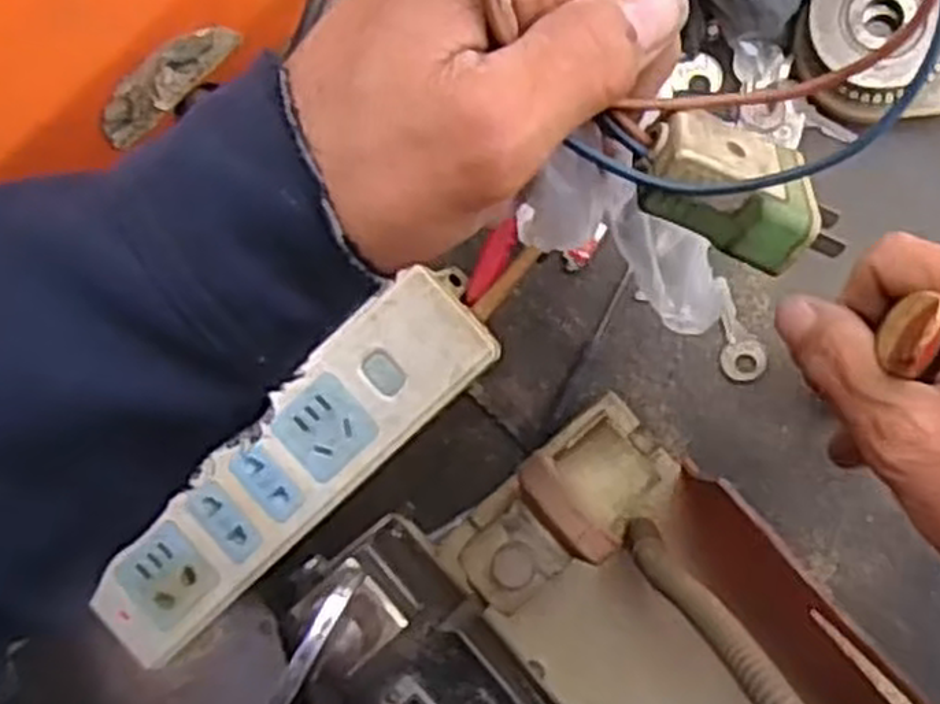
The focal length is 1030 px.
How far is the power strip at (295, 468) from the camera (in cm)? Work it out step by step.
Endpoints: (109, 634), (464, 305)
Physical size ≈ 19.3 cm
Size in the image = √((464 - 109)² + (634 - 305)²) = 484 px
Depth = focal length · physical size / size in the image = 1030 · 19.3 / 484 = 41.1 cm
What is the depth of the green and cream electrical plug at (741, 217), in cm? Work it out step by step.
Endpoints: (651, 148), (821, 233)
Physical size ≈ 4.7 cm
Size in the image = √((821 - 651)² + (233 - 148)²) = 190 px
Depth = focal length · physical size / size in the image = 1030 · 4.7 / 190 = 25.5 cm
